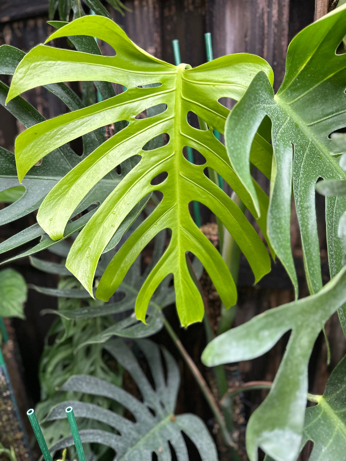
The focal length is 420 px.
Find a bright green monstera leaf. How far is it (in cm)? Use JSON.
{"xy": [152, 163], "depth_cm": 56.4}
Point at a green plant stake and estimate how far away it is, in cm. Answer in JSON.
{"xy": [187, 148], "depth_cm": 83.9}
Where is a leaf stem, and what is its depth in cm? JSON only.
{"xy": [201, 385], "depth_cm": 80.7}
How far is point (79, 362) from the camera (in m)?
0.856
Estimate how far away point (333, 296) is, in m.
0.432
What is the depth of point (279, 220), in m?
0.450
